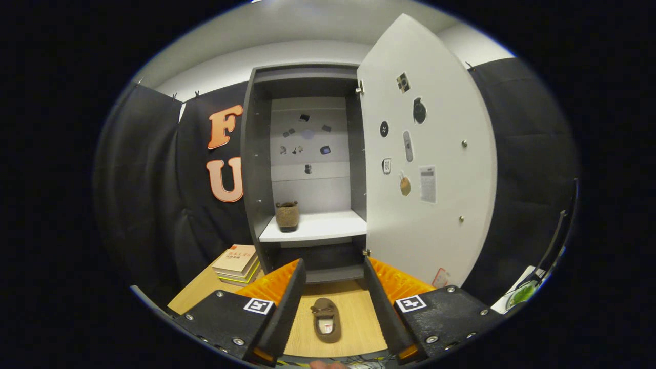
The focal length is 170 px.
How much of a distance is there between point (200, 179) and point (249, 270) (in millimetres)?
213

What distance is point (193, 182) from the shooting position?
0.233 m

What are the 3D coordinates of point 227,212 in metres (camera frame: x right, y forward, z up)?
(-0.186, 0.252, -0.044)

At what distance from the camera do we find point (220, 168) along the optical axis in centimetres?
23.7

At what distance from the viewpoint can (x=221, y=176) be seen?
24.0 cm

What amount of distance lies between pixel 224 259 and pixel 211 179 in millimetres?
167

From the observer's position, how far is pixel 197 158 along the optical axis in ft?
0.747

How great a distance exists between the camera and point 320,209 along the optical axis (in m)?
0.205

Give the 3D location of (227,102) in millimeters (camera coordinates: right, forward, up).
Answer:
(-191, 219, 186)

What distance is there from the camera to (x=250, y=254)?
168mm

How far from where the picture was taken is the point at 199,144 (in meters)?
0.224

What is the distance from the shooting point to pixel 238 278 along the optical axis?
0.136 metres

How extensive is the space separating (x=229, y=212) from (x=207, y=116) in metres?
0.214

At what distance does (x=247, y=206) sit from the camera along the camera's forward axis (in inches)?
4.47

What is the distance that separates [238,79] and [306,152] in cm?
25.7

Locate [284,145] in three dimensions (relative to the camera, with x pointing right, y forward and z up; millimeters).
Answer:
(-57, 186, 62)
